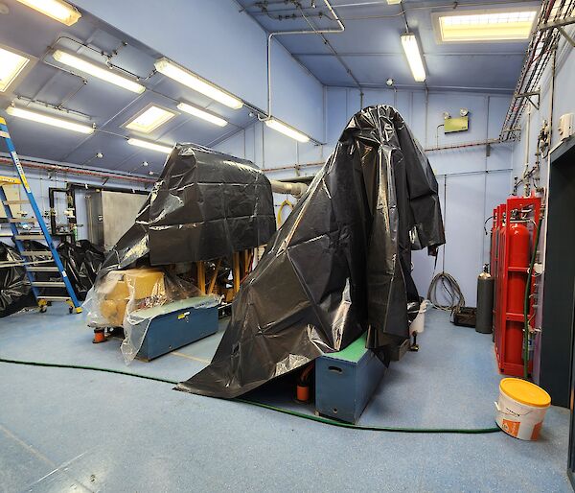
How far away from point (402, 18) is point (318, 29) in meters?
1.35

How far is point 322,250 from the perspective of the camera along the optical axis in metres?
2.33

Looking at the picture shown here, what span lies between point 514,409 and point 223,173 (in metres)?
3.47

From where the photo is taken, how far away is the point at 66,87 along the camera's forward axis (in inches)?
196

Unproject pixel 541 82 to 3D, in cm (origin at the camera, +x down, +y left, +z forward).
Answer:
(-156, -242, 297)

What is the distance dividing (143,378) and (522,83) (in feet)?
15.1

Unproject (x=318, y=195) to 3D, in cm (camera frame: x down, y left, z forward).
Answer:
(-40, -24, 241)

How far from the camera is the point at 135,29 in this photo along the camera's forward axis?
321cm

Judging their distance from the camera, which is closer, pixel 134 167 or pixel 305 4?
pixel 305 4

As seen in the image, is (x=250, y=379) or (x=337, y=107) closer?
(x=250, y=379)

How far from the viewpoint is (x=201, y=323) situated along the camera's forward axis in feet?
12.6

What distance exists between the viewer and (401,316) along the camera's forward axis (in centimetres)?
210

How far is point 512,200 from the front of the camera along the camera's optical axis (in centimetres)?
303

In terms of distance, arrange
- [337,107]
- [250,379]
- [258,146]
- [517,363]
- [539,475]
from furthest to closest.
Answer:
[258,146]
[337,107]
[517,363]
[250,379]
[539,475]

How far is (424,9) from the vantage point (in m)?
3.27

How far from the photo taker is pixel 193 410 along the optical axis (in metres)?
2.36

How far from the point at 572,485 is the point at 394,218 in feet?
5.63

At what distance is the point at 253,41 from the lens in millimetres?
4770

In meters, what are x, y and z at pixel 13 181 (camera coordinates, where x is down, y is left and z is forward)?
(-0.99, 4.20, 4.79)

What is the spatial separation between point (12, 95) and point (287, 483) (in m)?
6.30

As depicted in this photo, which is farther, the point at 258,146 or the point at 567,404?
the point at 258,146

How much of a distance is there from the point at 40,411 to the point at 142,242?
1808mm

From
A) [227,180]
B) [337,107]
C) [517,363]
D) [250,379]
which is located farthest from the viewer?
[337,107]
